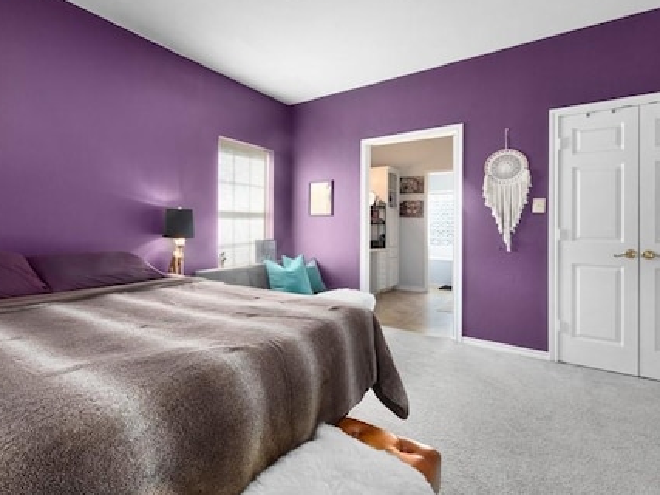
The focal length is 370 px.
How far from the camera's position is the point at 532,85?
3.60 m

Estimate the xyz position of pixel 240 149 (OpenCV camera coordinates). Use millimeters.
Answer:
(-1105, -1181, 4301)

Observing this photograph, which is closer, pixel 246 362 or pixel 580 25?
pixel 246 362

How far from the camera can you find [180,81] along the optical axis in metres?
3.37

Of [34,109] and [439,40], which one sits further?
[439,40]

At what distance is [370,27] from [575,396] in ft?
10.3

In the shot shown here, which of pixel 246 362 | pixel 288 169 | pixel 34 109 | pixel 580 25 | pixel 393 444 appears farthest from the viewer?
pixel 288 169

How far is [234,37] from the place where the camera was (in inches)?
122

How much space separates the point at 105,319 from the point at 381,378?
1330 millimetres

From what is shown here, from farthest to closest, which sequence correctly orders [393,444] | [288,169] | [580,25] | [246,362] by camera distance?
[288,169], [580,25], [393,444], [246,362]

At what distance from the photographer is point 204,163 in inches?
145

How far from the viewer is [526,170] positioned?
3618mm

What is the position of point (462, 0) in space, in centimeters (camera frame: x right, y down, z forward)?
(93, -180, 283)

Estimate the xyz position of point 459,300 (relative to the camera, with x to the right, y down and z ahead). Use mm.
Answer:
(1230, 516, 3975)

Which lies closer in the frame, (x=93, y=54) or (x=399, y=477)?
(x=399, y=477)

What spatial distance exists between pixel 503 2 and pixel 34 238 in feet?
12.4

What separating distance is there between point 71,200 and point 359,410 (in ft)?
8.28

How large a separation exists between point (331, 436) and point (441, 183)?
7.24 m

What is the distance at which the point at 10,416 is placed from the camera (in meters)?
0.69

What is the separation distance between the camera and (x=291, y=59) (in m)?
3.60

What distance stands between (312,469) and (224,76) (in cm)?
391

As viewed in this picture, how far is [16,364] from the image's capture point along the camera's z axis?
96 centimetres

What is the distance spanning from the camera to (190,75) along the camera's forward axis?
3.48 meters
